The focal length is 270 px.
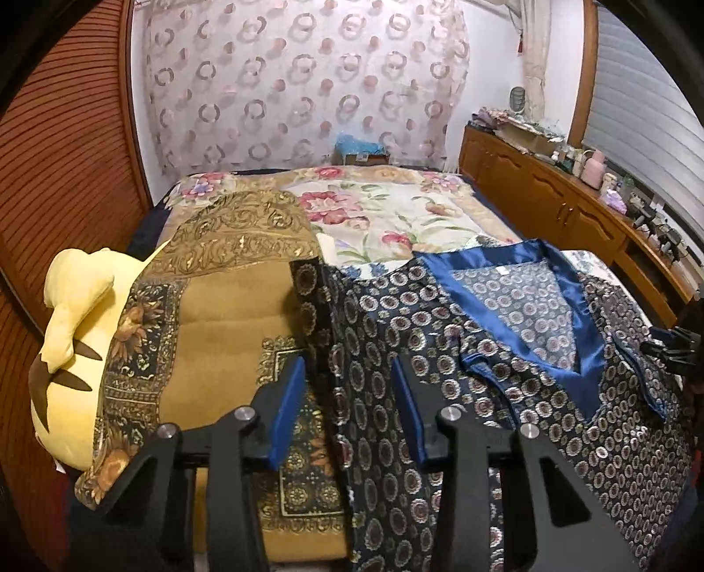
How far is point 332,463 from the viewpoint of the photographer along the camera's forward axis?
9.9cm

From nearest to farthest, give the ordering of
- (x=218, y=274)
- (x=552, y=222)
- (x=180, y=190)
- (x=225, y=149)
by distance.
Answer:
1. (x=218, y=274)
2. (x=180, y=190)
3. (x=552, y=222)
4. (x=225, y=149)

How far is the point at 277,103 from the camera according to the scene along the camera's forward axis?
1436 mm

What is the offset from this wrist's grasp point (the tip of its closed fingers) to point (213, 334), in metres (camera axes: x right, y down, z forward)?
(-0.078, -0.010, 0.011)

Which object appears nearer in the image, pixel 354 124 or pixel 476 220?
pixel 476 220

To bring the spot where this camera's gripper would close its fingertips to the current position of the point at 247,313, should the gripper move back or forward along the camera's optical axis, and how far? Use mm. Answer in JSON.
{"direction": "forward", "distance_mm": 23}

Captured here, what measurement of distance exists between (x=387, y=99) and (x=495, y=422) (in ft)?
6.64

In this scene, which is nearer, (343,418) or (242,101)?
(343,418)

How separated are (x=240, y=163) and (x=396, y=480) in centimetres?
201.0

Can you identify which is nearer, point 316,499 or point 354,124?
point 316,499

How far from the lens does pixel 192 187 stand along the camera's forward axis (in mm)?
972

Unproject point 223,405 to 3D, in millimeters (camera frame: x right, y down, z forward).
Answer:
(-61, 55, 113)

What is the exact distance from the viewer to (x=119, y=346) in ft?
0.41

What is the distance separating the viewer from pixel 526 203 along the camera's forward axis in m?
1.38

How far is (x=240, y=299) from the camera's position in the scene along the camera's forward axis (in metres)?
0.16

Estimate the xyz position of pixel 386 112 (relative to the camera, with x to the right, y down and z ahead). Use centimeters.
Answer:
(27.0, -128.5, 161.4)

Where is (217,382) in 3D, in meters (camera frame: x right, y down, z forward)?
(-0.068, 0.046, 0.122)

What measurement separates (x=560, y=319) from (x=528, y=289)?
55 mm

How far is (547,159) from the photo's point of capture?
3.936 feet

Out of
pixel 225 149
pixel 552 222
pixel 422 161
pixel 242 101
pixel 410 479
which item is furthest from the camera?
pixel 422 161

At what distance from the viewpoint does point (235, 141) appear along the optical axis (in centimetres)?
153.8

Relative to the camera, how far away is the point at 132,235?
695 millimetres

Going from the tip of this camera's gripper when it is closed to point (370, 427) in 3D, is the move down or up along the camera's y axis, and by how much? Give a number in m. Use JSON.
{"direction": "down", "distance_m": 0.029}

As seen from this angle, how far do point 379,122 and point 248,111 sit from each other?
36.07 inches

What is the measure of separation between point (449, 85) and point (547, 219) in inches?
47.61

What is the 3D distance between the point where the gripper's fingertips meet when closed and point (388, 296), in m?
0.12

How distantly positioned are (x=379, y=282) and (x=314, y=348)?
5.30 inches
